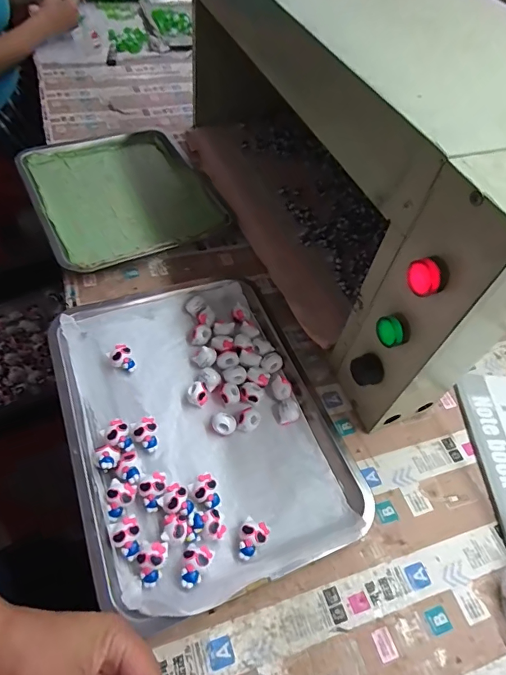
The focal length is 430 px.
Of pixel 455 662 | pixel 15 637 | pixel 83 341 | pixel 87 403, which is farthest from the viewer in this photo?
pixel 83 341

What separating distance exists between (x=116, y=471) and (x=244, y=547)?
137mm

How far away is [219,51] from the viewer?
0.759 meters

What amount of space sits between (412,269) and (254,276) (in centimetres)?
30.3

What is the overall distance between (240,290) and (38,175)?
39.6 cm

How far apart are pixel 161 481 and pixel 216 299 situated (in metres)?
0.249

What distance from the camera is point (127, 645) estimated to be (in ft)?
0.898

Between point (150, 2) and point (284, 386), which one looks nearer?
point (284, 386)

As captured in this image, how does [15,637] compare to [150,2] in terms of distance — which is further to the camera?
[150,2]

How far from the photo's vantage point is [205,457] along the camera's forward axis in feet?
1.411

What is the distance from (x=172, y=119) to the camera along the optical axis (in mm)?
867

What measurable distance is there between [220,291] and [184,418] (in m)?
0.183

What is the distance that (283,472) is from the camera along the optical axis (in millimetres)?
426

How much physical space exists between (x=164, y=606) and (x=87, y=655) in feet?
0.257

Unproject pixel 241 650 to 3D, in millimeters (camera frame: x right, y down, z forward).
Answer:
(-10, 255, 342)

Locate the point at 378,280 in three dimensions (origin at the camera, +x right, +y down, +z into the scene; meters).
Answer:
(0.115, -0.052, 0.393)

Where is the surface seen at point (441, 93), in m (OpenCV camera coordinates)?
(0.154, -0.200, 0.358)

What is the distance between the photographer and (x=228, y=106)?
82.7 centimetres

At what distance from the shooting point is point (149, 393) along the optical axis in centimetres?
46.8

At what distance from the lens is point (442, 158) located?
0.972ft

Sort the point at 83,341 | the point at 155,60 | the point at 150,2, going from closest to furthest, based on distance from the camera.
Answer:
the point at 83,341 → the point at 155,60 → the point at 150,2

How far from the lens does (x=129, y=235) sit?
0.634 m
